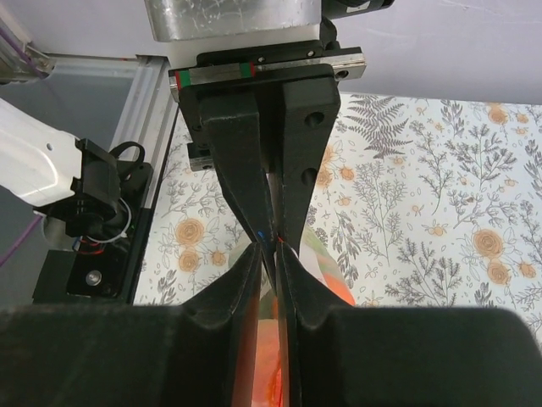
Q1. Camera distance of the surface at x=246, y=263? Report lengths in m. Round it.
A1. 0.12 meters

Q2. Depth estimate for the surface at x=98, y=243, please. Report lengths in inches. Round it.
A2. 17 inches

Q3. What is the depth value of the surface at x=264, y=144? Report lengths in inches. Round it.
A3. 6 inches

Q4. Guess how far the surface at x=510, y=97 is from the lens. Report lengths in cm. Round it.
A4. 57 centimeters

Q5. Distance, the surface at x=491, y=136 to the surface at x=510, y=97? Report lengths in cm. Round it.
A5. 12 centimeters

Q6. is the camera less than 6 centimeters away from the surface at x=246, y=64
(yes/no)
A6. No

